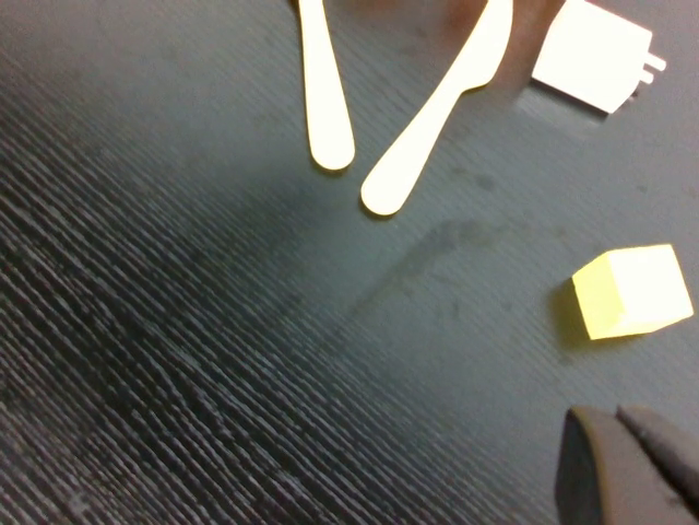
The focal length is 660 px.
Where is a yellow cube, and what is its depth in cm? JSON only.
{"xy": [634, 290], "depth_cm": 31.3}
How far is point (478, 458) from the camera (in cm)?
30.9
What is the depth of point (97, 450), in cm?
28.1
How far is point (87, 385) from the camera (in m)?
0.288
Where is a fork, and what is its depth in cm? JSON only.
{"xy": [324, 88], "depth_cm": 36.0}
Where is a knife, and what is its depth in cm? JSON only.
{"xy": [438, 109], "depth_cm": 37.0}
